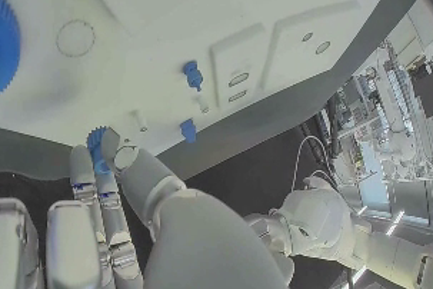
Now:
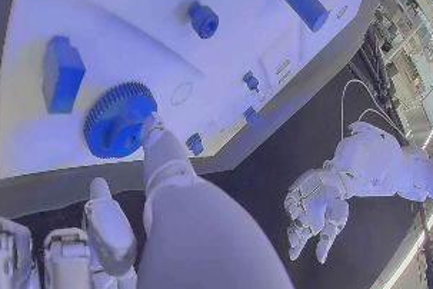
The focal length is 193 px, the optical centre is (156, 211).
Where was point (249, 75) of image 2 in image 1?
[192, 64]
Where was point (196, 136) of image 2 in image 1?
[107, 127]
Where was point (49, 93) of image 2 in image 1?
out of view
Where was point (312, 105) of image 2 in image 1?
[257, 151]
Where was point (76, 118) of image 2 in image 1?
out of view
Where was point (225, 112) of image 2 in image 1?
[153, 109]
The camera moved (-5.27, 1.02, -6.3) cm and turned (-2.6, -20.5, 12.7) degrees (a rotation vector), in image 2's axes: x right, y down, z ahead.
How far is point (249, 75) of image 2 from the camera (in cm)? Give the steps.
In image 1: (192, 64)
Lens distortion: too large to triangulate
Estimated depth ≈ 19.1 cm
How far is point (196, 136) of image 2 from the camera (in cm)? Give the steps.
In image 1: (107, 127)
Lens distortion: too large to triangulate
Estimated depth ≈ 25.8 cm
